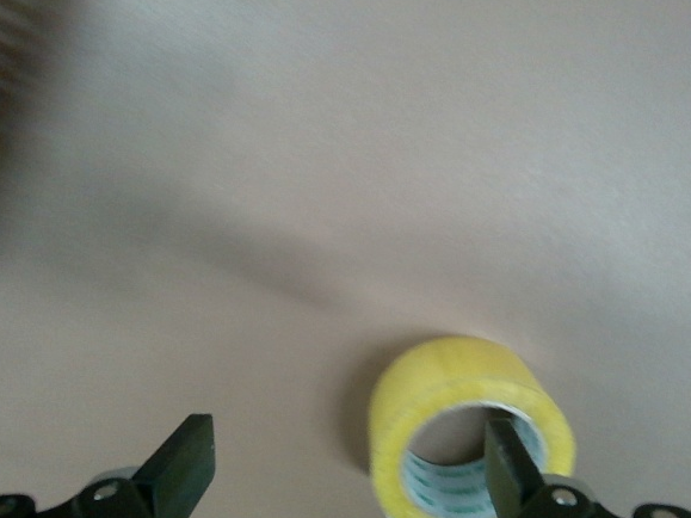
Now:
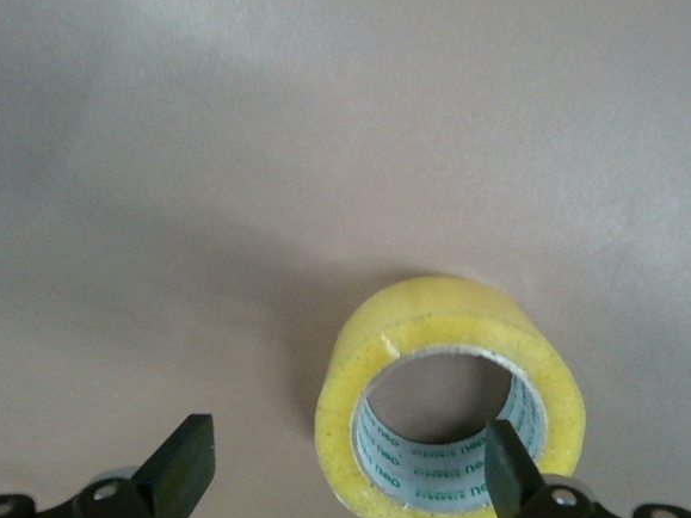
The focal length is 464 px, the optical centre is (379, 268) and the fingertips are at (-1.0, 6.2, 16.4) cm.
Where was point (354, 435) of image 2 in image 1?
[401, 470]
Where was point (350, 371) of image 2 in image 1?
[400, 424]
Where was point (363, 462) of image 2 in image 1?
[407, 489]
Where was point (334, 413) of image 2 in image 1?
[387, 454]
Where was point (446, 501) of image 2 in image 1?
[470, 514]
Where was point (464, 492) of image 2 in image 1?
[482, 505]
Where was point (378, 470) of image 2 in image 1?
[416, 493]
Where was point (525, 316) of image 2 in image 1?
[527, 370]
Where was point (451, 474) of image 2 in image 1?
[470, 491]
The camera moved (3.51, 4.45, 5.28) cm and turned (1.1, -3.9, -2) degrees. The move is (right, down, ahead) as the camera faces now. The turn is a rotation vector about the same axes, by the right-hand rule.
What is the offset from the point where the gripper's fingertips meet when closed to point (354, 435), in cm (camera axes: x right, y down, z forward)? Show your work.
Match in image 1: (401, 470)
Lens distortion: small
Corrected for the turn = (401, 470) rotated by (-1.1, 3.9, 2) degrees = (426, 483)
Disparity in x = 426 - 354 = 72 px
Pixels from centre = 426 - 379 = 47 px
Depth = (focal length * move right - pixels from centre * move ahead) / disparity = (464 * 3.51 - 47 * 5.28) / 72 = (1628.64 - 248.16) / 72 = 1380.48 / 72 = 19.2 cm
Right of the camera = (x - centre x) * depth / focal length = (354 - 379) * 19.2 / 464 = -1.0 cm
Down from the camera = (y - centre y) * depth / focal length = (435 - 268) * 19.2 / 464 = 6.9 cm
From the fingertips = (right, down, depth) - fingertips = (-1.0, 6.9, 19.2) - (-1.0, 6.2, 16.4) = (0.0, 0.7, 2.8) cm
Between the fingers? no
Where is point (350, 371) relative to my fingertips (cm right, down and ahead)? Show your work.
Match in image 1: (400, 424)
Lens distortion: small
Corrected for the turn = (400, 424) rotated by (-1.1, 3.9, 2) degrees = (426, 436)
Disparity in x = 426 - 350 = 76 px
Pixels from centre = 426 - 379 = 47 px
Depth = (focal length * move right - pixels from centre * move ahead) / disparity = (464 * 3.51 - 47 * 5.28) / 76 = (1628.64 - 248.16) / 76 = 1380.48 / 76 = 18.2 cm
Right of the camera = (x - centre x) * depth / focal length = (350 - 379) * 18.2 / 464 = -1.1 cm
Down from the camera = (y - centre y) * depth / focal length = (371 - 268) * 18.2 / 464 = 4.0 cm
From the fingertips = (right, down, depth) - fingertips = (-1.1, 4.0, 18.2) - (-1.0, 6.2, 16.4) = (-0.1, -2.2, 1.8) cm
Between the fingers? no
